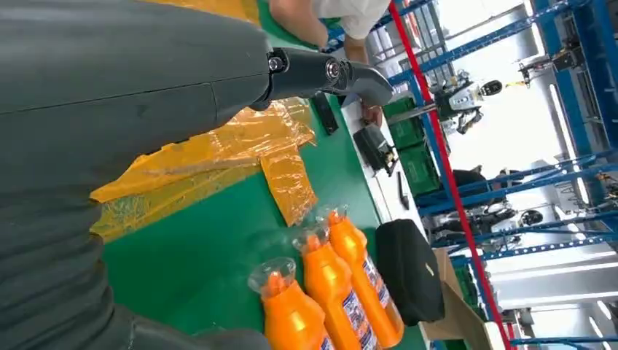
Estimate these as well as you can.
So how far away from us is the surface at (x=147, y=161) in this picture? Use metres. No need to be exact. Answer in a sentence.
Looking through the camera, the surface at (x=147, y=161) is about 0.32 metres away.

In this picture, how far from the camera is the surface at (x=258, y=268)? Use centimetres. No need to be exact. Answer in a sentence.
Seen from the camera, the surface at (x=258, y=268) lies at a depth of 40 centimetres.

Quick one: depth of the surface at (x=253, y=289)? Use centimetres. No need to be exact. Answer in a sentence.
Measured from the camera, the surface at (x=253, y=289) is 39 centimetres away.

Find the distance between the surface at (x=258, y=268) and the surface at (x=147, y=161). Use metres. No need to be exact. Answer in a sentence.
The 3D distance between the surface at (x=258, y=268) and the surface at (x=147, y=161) comes to 0.19 metres.

